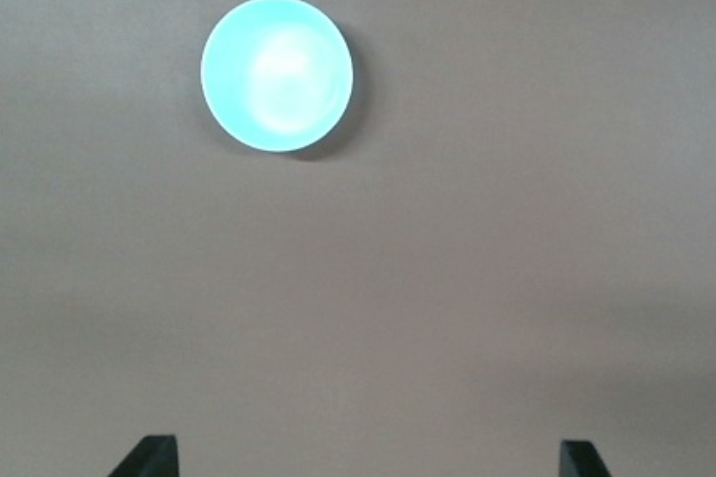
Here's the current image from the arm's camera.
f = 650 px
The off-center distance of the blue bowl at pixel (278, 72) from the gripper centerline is 10 cm to the left.
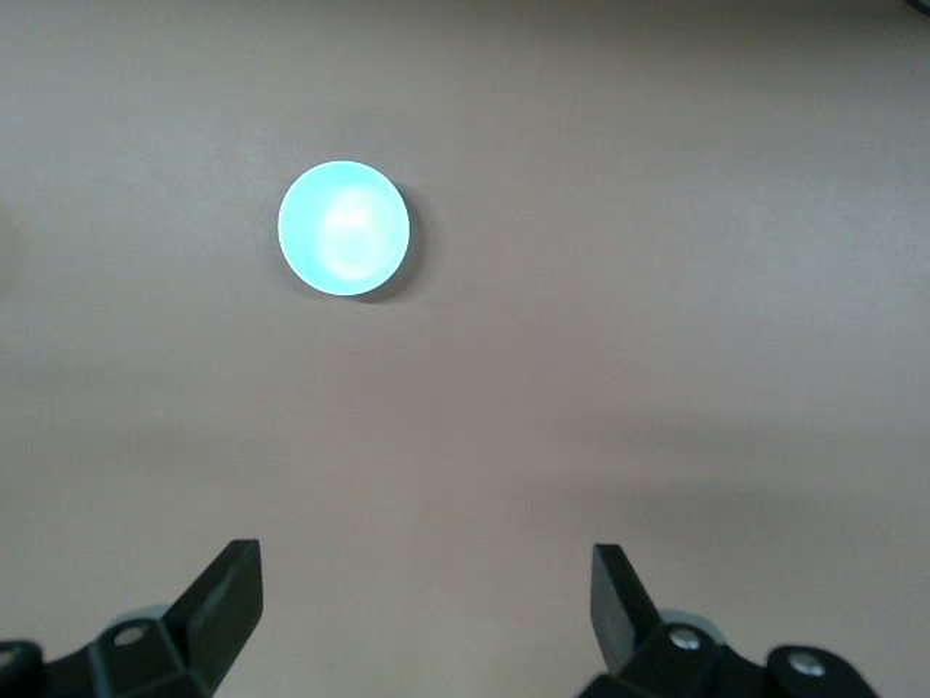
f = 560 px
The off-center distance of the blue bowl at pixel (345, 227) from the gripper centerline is 11 cm to the left.
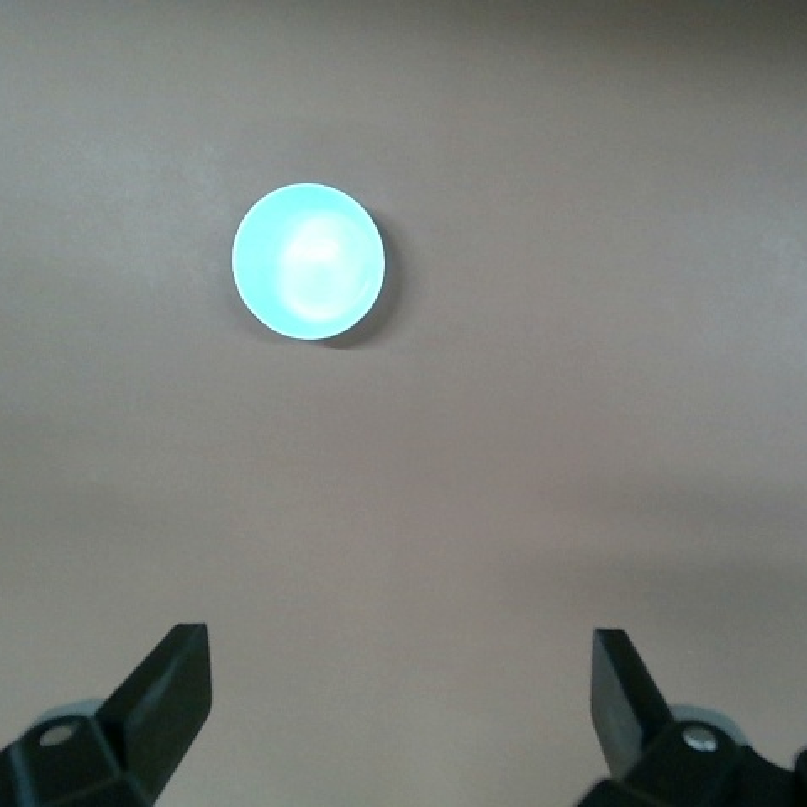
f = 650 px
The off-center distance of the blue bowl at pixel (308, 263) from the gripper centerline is 10 cm to the left.
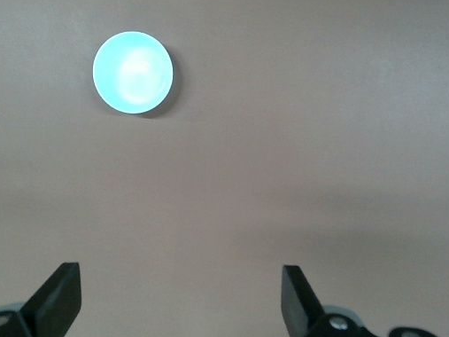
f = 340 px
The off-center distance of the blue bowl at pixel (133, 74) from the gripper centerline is 10 cm to the left.
